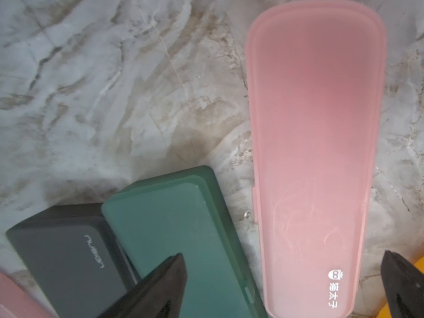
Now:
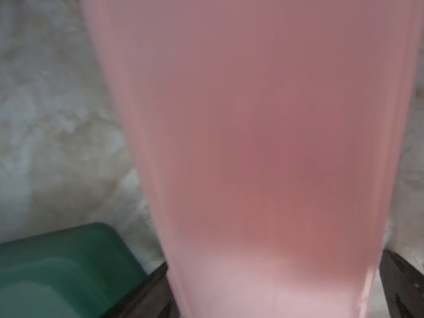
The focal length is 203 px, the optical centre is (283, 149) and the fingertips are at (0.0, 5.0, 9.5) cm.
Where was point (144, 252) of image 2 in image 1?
[228, 186]
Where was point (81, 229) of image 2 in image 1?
[195, 168]
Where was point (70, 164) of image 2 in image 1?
[198, 127]
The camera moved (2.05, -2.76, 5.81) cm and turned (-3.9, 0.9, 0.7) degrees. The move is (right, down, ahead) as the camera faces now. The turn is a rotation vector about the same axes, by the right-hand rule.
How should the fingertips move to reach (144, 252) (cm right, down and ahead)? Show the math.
Match in image 1: (228, 186)
Lens distortion: small
With the camera's turn undone = (228, 186) rotated by (3.9, -0.9, -0.7) degrees = (226, 173)
Parallax in x = 226 - 144 = 82 px
Pixels from centre = 226 - 283 = -57 px
Depth = (focal length · move right - pixels from centre · move ahead) / parallax = (203 · 2.05 - (-57) · 5.81) / 82 = (416.15 - (-331.17)) / 82 = 747.32 / 82 = 9.1 cm
Right of the camera ≈ -6.2 cm
Down from the camera ≈ 4.3 cm
From the fingertips = (right, down, depth) - fingertips = (-6.2, 4.3, 9.1) - (0.0, 5.0, 9.5) = (-6.2, -0.7, -0.4) cm
Between the fingers? no
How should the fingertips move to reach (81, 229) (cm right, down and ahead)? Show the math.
Match in image 1: (195, 168)
Lens distortion: small
With the camera's turn undone = (195, 168) rotated by (3.9, -0.9, -0.7) degrees = (192, 155)
Parallax in x = 192 - 81 = 111 px
Pixels from centre = 192 - 283 = -91 px
Depth = (focal length · move right - pixels from centre · move ahead) / parallax = (203 · 2.05 - (-91) · 5.81) / 111 = (416.15 - (-528.71)) / 111 = 944.86 / 111 = 8.5 cm
Right of the camera ≈ -8.5 cm
Down from the camera ≈ 3.1 cm
From the fingertips = (right, down, depth) - fingertips = (-8.5, 3.1, 8.5) - (0.0, 5.0, 9.5) = (-8.5, -1.9, -1.0) cm
Between the fingers? no
